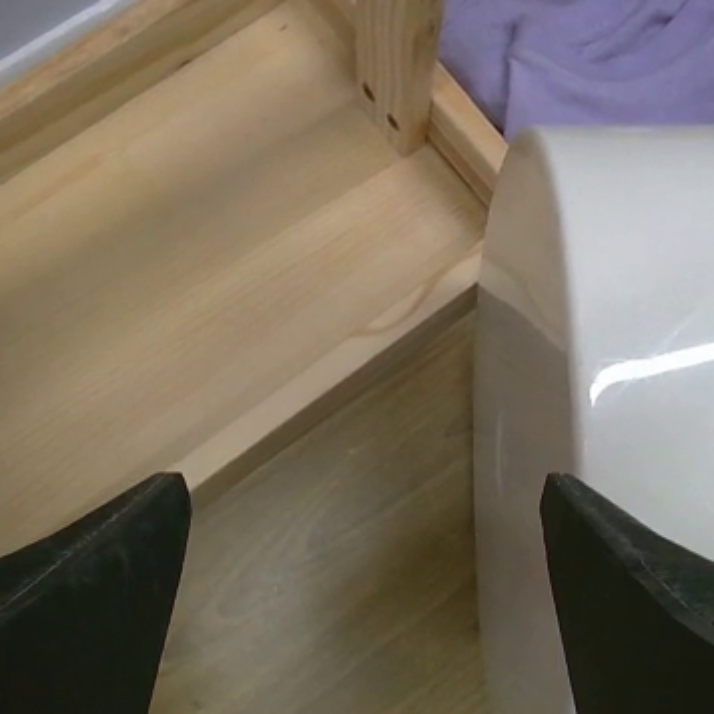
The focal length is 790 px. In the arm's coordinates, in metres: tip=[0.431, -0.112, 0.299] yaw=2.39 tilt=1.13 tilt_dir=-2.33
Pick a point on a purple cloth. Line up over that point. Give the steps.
Purple cloth: at (558, 41)
Spot straight below the gripper: (377, 559)
Error right in the picture ~ 0.101 m
Error up in the picture ~ 0.285 m
Picture right, in the arm's axes = (cos(yaw), sin(yaw)) = (cos(2.39), sin(2.39)) = (-0.731, 0.683)
Picture up, in the arm's axes = (-sin(yaw), cos(yaw)) = (-0.683, -0.731)
Move = error right * picture right + error up * picture up = 0.101 * (-0.731, 0.683) + 0.285 * (-0.683, -0.731) = (-0.268, -0.139) m
Target = tip + move = (0.431, -0.112) + (-0.268, -0.139) = (0.163, -0.251) m
Distance to move = sqrt((-0.268)**2 + (-0.139)**2) = 0.302 m
Lined up to begin with (within 0.02 m)? 0.302 >= 0.02, so no
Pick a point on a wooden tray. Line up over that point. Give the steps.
Wooden tray: at (135, 271)
Spot straight below the gripper: (377, 559)
Error right in the picture ~ -0.137 m
Error up in the picture ~ 0.157 m
Picture right, in the arm's axes = (cos(yaw), sin(yaw)) = (cos(2.39), sin(2.39)) = (-0.731, 0.683)
Picture up, in the arm's axes = (-sin(yaw), cos(yaw)) = (-0.683, -0.731)
Move = error right * picture right + error up * picture up = -0.137 * (-0.731, 0.683) + 0.157 * (-0.683, -0.731) = (-0.007, -0.208) m
Target = tip + move = (0.431, -0.112) + (-0.007, -0.208) = (0.424, -0.320) m
Distance to move = sqrt((-0.007)**2 + (-0.208)**2) = 0.208 m
Lined up to begin with (within 0.02 m)? 0.208 >= 0.02, so no
